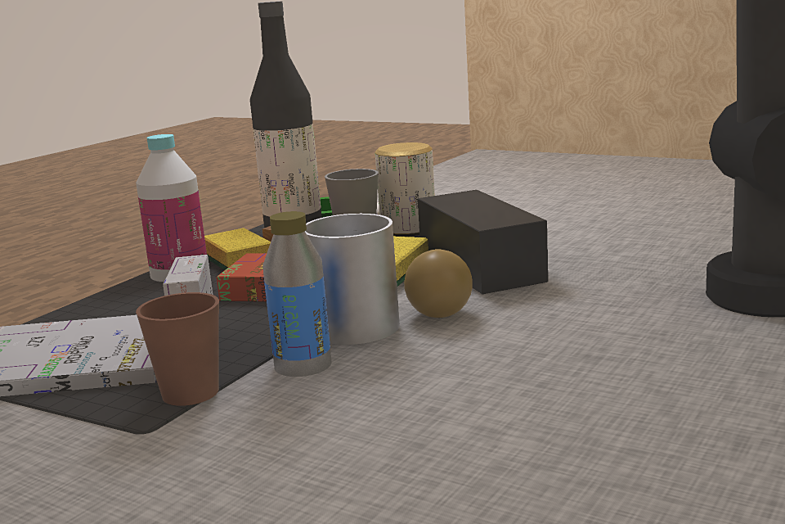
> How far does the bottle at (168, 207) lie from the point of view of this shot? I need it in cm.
104 cm
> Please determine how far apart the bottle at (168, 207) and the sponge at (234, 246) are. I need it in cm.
9 cm
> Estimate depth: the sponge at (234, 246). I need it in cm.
109 cm
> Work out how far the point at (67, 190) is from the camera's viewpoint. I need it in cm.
479 cm
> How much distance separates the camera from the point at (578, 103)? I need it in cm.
162 cm
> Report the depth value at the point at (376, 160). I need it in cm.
118 cm
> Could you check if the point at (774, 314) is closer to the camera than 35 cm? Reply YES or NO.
NO
